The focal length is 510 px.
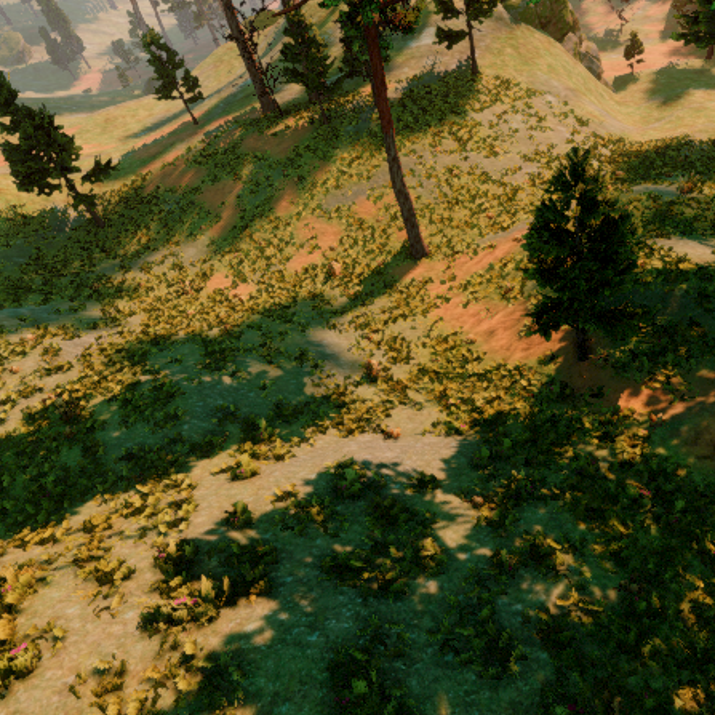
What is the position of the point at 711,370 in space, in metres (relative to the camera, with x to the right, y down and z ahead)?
(8.95, 0.32, 12.11)

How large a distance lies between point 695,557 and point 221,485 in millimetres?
9758

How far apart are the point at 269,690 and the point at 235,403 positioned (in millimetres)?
9934

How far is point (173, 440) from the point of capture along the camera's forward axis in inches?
567

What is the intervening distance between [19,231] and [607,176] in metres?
32.8

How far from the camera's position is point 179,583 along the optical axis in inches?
330

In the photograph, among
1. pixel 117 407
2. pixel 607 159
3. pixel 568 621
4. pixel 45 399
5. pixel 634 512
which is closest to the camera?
pixel 568 621

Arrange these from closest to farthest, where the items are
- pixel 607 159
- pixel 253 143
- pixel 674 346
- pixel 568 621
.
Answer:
1. pixel 568 621
2. pixel 674 346
3. pixel 607 159
4. pixel 253 143

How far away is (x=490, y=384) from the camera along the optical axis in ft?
51.5

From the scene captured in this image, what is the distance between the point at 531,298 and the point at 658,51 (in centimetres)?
5288

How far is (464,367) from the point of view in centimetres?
1706

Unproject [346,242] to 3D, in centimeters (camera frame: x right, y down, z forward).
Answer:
(-45, -592, 2655)

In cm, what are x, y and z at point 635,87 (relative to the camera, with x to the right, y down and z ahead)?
(2453, -2373, 4283)

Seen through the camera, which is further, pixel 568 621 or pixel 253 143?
pixel 253 143

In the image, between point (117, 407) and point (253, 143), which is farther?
point (253, 143)

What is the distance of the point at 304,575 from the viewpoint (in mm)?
8766

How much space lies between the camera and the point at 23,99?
244 feet

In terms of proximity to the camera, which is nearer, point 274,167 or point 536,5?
point 274,167

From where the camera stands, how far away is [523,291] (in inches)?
719

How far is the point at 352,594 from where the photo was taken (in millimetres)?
8284

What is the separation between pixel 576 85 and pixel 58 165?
34.7m

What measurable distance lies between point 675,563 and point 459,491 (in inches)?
167

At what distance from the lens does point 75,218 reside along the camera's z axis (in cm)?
3352
